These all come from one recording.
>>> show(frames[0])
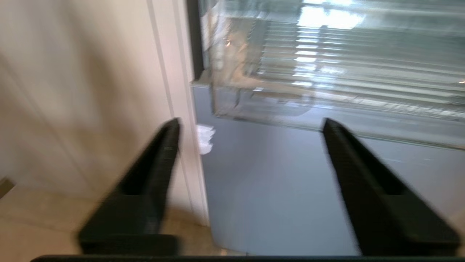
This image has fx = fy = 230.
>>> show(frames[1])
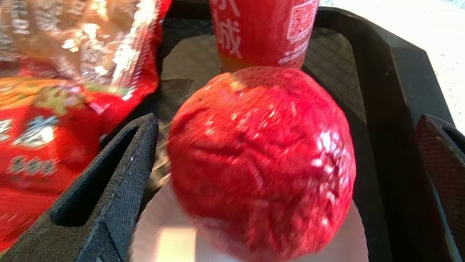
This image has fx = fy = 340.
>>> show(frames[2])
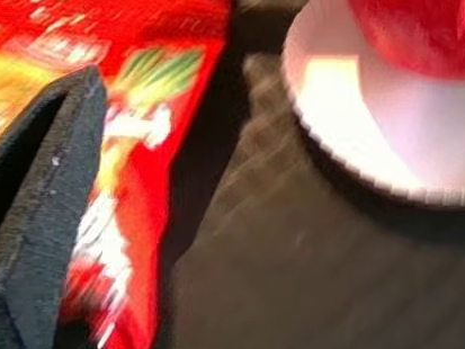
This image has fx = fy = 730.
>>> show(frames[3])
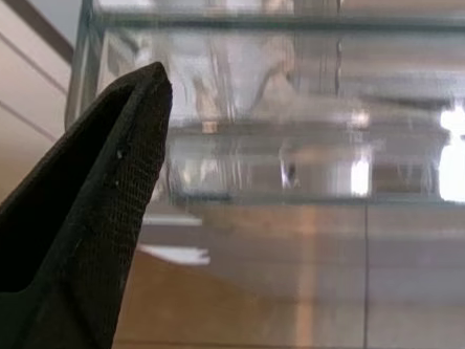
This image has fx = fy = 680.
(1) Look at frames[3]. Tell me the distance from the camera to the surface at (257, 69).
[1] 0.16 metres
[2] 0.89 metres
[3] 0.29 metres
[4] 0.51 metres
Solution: [3]
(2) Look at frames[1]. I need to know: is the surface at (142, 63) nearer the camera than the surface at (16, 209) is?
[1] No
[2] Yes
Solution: [1]
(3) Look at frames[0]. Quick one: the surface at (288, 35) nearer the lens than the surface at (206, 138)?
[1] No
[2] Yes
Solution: [2]
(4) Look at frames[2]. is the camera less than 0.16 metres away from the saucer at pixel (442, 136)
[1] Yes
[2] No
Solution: [2]
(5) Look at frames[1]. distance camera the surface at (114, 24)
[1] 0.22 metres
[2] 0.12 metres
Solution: [1]
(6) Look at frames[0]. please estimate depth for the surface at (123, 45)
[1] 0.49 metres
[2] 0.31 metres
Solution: [1]
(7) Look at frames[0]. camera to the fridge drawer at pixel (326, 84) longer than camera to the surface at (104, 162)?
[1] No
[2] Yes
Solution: [1]
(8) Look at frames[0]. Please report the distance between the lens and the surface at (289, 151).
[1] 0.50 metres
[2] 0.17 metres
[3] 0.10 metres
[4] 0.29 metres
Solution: [1]
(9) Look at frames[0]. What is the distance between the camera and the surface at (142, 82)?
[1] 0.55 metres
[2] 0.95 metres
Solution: [1]
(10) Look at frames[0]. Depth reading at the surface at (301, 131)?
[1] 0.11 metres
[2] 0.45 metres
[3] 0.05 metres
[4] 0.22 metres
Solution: [2]
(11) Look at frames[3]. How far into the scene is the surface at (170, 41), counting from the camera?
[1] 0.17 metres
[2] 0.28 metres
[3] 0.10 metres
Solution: [2]
